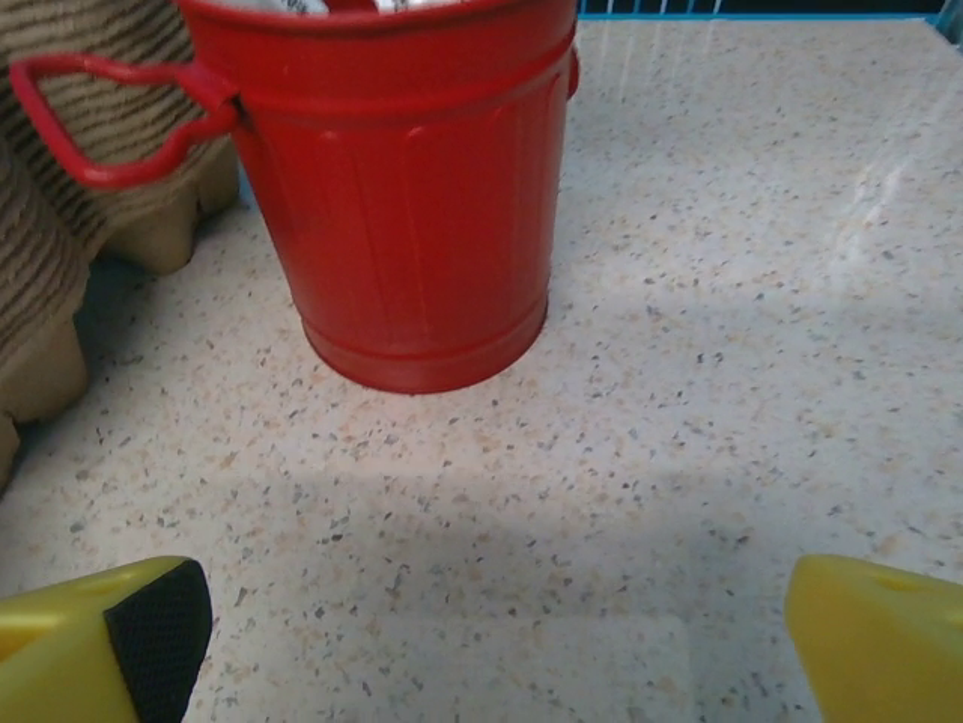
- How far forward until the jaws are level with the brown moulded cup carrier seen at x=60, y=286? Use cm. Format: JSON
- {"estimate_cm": 7.9}
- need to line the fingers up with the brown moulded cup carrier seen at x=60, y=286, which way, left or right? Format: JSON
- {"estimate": "left"}
